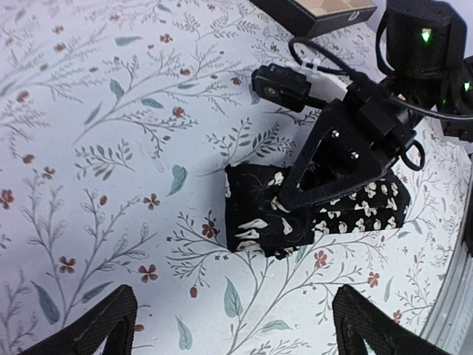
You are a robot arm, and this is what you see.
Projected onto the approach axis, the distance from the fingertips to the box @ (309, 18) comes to 0.304 m.
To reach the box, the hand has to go right.
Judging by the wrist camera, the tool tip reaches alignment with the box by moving up.
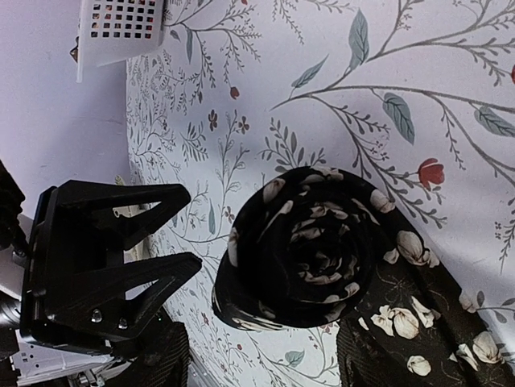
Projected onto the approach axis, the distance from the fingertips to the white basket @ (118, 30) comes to 0.235 m.
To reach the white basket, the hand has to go left.
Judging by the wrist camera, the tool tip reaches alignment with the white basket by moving up.
